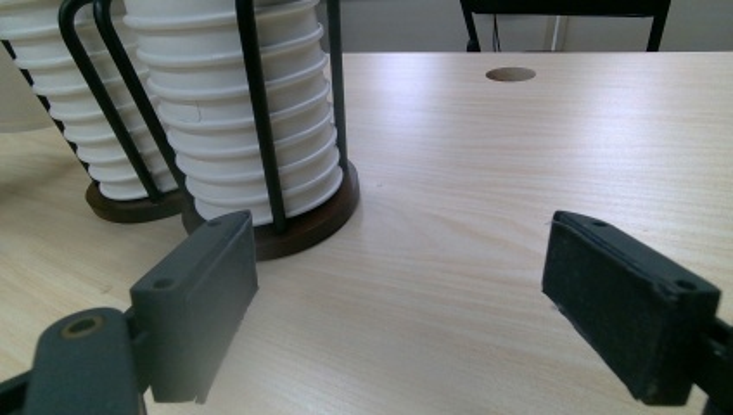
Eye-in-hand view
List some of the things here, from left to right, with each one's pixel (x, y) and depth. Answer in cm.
- white ribbed cup stack: [31, 28], 18.3 cm
- white ribbed cup stack: [191, 49], 14.8 cm
- black metal cup holder: [284, 236], 19.3 cm

